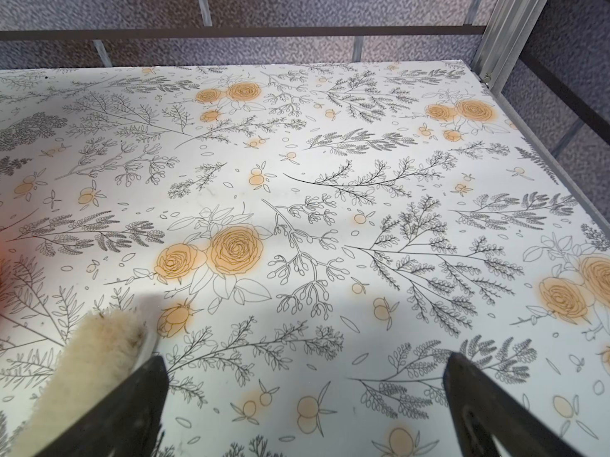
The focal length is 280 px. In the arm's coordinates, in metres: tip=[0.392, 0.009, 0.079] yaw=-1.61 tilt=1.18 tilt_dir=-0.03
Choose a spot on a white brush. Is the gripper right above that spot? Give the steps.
White brush: pixel (112, 344)
Spot straight below the gripper: (305, 406)
Gap right in the picture ≈ -0.095 m
Gap up in the picture ≈ 0.018 m
Picture right, in the arm's axes = (cos(yaw), sin(yaw)) = (cos(-1.61), sin(-1.61)) = (-0.039, -0.999)
Picture up, in the arm's axes = (-sin(yaw), cos(yaw)) = (0.999, -0.039)
Move = gap right × picture right + gap up × picture up = -0.095 × (-0.039, -0.999) + 0.018 × (0.999, -0.039) = (0.022, 0.094) m
Target = tip + move = (0.392, 0.009) + (0.022, 0.094) = (0.414, 0.103) m
Length of the move = √(0.022² + 0.094²) = 0.097 m
Lined up (within 0.02 m)? 0.097 ≥ 0.02, so no
